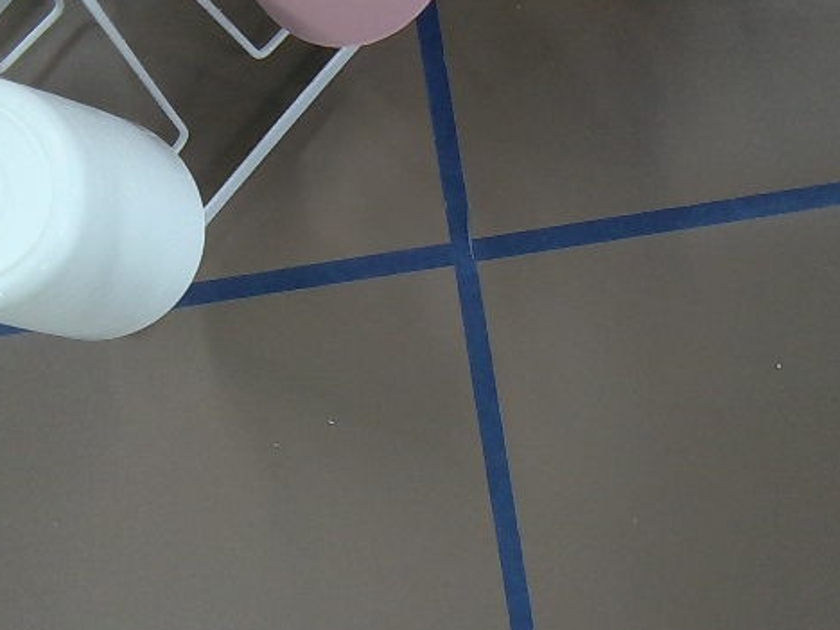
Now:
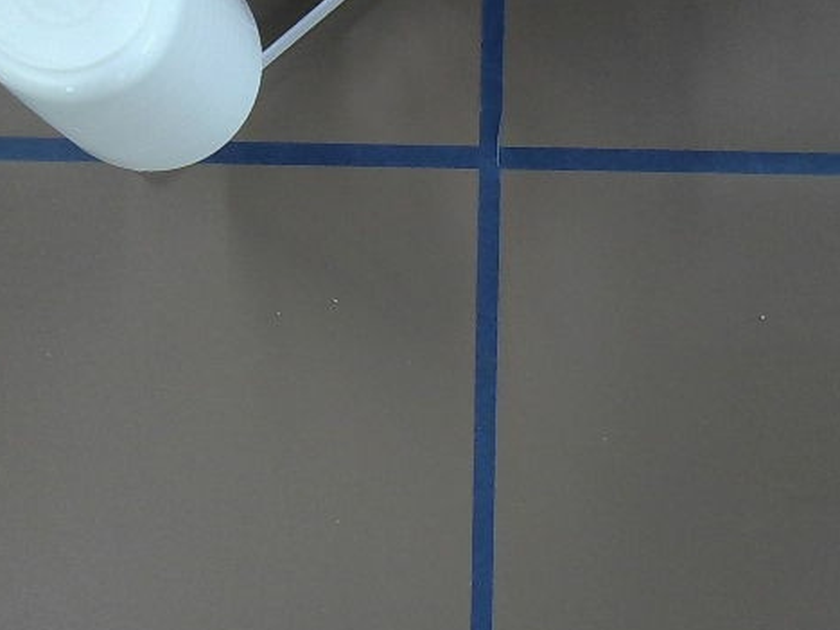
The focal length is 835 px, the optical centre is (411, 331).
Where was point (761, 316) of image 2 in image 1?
[777, 365]
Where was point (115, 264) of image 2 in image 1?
[107, 423]
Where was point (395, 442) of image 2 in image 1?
[416, 558]
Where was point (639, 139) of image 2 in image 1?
[613, 206]
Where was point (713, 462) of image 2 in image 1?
[756, 527]
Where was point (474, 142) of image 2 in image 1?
[445, 240]
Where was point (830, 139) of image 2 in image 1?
[812, 170]
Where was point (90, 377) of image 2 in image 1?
[99, 540]
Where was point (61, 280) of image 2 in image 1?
[57, 447]
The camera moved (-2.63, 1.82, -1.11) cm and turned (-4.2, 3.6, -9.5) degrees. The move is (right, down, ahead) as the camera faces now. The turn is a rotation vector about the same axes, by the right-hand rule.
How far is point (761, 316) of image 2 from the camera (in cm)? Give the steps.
Same point in image 1: (777, 365)
Lens distortion: small
Corrected for the turn = (777, 365) rotated by (4.2, -3.6, 9.5) degrees = (710, 358)
Disparity in x = 710 − 761 = -51 px
Pixels from centre = 710 − 411 = 299 px
Depth = (focal length × move right − pixels from centre × move ahead) / disparity = (835 × (-2.63) − 299 × (-1.11)) / (-51) = (-2196.05 − (-331.89)) / (-51) = -1864.16 / (-51) = 36.6 cm
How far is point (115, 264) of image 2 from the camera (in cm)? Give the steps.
Same point in image 1: (107, 423)
Lens distortion: small
Corrected for the turn = (107, 423) rotated by (4.2, -3.6, 9.5) degrees = (41, 306)
Disparity in x = 41 − 115 = -74 px
Pixels from centre = 41 − 411 = -370 px
Depth = (focal length × move right − pixels from centre × move ahead) / disparity = (835 × (-2.63) − (-370) × (-1.11)) / (-74) = (-2196.05 − 410.7) / (-74) = -2606.75 / (-74) = 35.2 cm
